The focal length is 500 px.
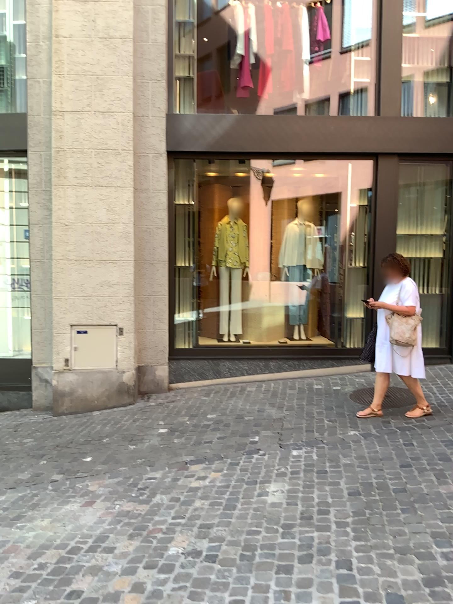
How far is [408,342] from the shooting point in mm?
4750

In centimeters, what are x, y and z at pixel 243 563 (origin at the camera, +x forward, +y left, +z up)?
(259, -8, -136)

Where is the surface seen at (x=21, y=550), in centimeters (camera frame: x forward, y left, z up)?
(297, 122, -147)

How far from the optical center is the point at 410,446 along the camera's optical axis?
413cm

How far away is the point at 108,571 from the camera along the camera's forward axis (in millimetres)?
2656

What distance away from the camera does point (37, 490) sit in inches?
154

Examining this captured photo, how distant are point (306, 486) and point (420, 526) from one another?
2.75 ft

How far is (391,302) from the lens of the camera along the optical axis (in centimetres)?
468

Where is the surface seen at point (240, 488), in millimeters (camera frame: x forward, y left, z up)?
(3539, -93, -1321)

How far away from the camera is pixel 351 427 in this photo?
186 inches

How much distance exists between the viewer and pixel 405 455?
3924 mm

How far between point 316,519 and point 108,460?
2.12 m

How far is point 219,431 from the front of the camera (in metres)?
4.89

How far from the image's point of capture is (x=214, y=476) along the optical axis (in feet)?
12.5
